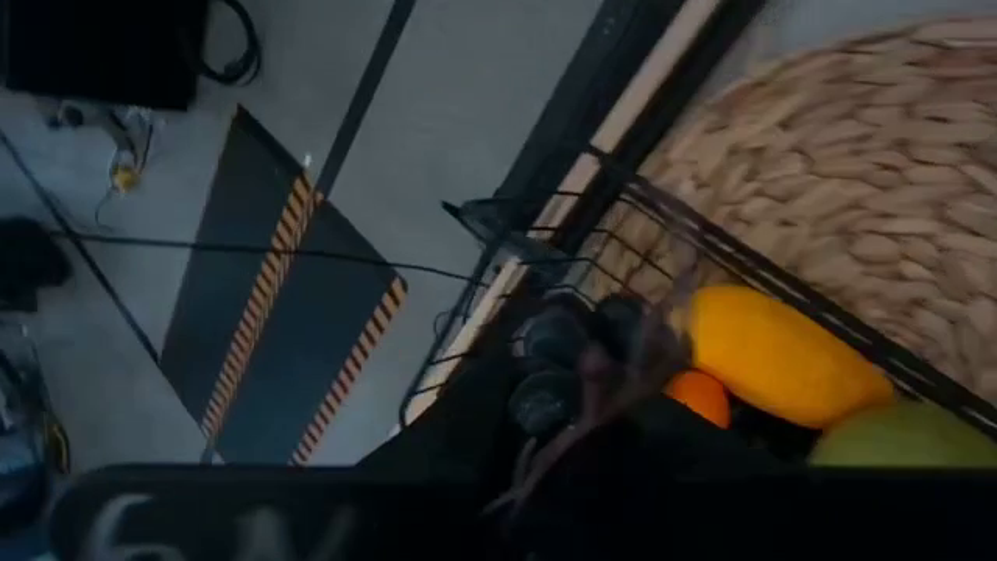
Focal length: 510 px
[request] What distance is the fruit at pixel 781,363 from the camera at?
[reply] 26.5 centimeters
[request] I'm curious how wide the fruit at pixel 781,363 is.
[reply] 5.5 centimeters
